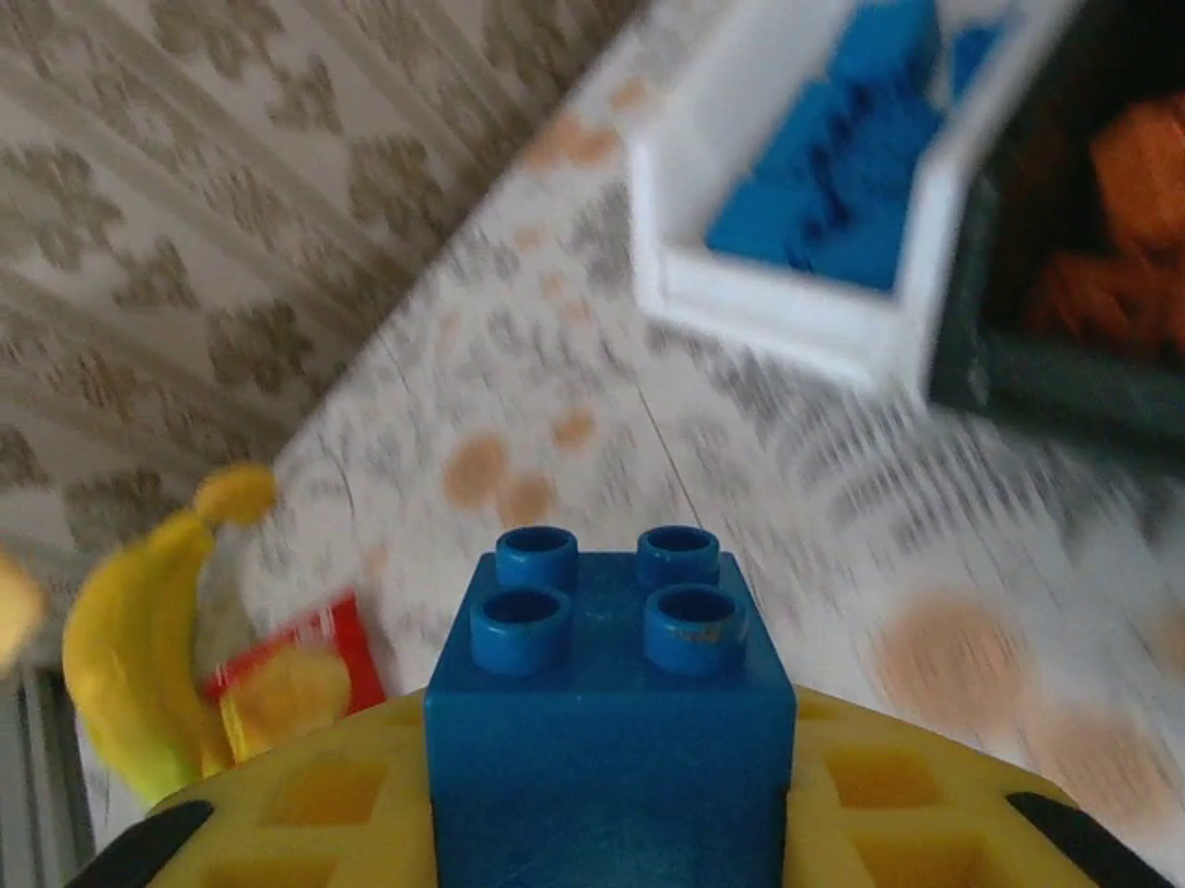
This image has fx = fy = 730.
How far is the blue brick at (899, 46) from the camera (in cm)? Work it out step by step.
Actual size ≈ 4.0 cm
Endpoints: (837, 46), (939, 46)
Apparent size = 939 − 837 = 102 px
Depth = focal length × actual size / apparent size = 730 × 4.0 / 102 = 28.6 cm
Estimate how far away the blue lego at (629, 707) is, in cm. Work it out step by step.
Actual size ≈ 3.1 cm
Endpoints: (424, 707), (795, 707)
Apparent size = 795 − 424 = 371 px
Depth = focal length × actual size / apparent size = 730 × 3.1 / 371 = 6.1 cm
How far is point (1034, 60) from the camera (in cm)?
18.5
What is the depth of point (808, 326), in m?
0.240
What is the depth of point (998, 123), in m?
0.183
